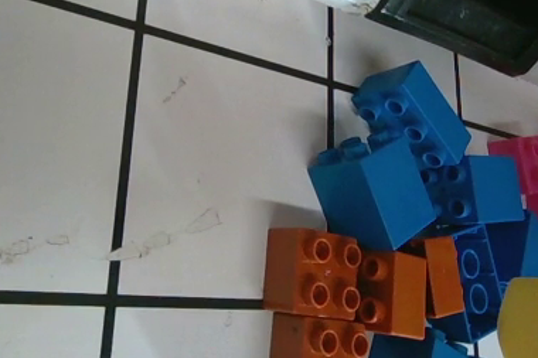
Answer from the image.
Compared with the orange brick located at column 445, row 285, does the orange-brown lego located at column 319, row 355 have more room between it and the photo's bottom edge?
No.

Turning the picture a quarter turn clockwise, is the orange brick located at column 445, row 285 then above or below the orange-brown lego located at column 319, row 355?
Below.

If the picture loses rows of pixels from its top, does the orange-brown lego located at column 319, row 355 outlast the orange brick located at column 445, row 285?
Yes.

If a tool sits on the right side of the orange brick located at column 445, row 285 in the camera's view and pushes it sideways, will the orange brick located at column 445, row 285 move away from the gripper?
No.

